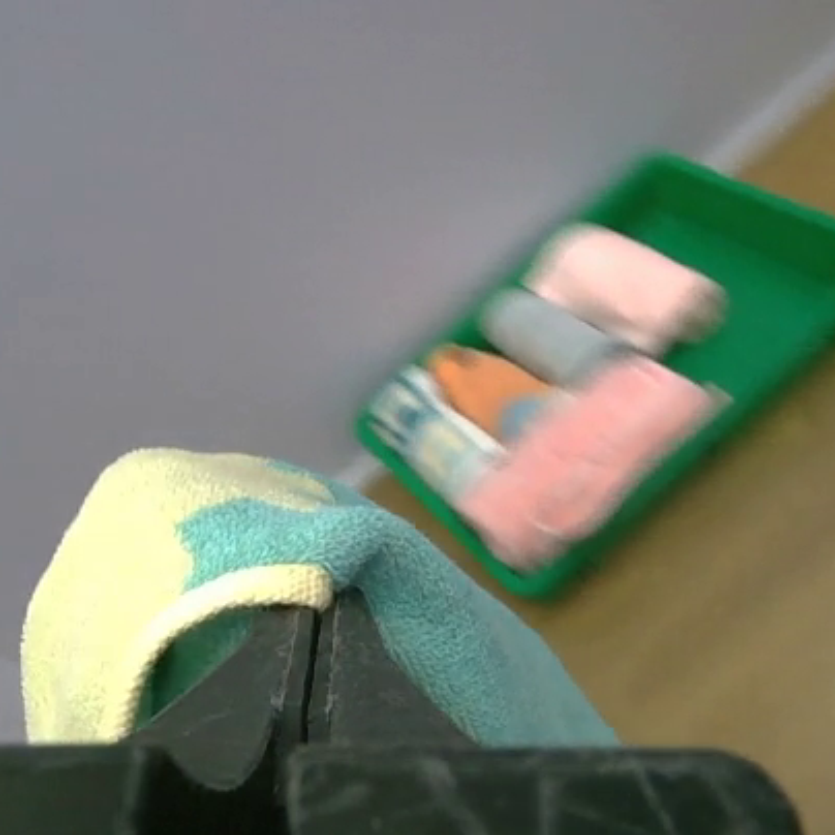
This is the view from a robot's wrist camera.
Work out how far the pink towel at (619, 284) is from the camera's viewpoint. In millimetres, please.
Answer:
665 millimetres
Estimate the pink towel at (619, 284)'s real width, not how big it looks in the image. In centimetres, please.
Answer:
7.5 centimetres
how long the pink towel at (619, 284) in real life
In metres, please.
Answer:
0.154 metres
